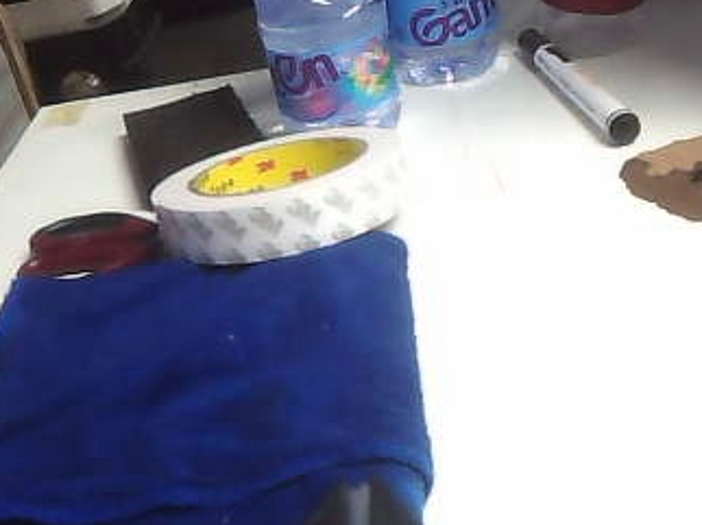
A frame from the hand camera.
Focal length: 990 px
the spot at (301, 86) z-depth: 0.52 meters.
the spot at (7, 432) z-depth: 0.36 meters.
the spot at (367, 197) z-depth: 0.43 meters.
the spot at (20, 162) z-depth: 0.62 meters.
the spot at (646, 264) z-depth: 0.40 meters.
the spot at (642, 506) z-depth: 0.30 meters.
